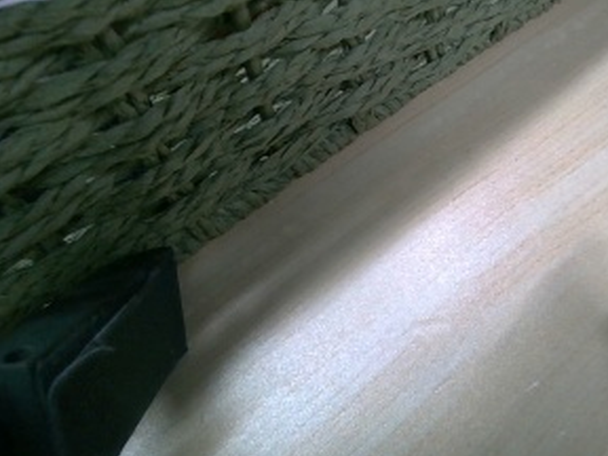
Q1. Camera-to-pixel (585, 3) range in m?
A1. 0.135

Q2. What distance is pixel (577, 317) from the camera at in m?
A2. 0.092

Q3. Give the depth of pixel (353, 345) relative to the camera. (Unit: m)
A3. 0.095

